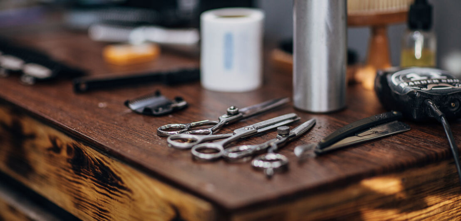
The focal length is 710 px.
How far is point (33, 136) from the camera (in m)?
0.849
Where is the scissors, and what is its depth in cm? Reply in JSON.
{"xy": [230, 137], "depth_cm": 69.5}
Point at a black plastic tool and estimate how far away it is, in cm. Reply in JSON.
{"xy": [135, 79], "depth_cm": 93.6}
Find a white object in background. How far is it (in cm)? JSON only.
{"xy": [231, 49], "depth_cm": 89.1}
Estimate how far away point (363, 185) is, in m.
0.642
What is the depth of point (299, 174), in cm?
63.2
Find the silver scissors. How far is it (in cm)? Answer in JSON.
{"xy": [222, 119], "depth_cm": 75.1}
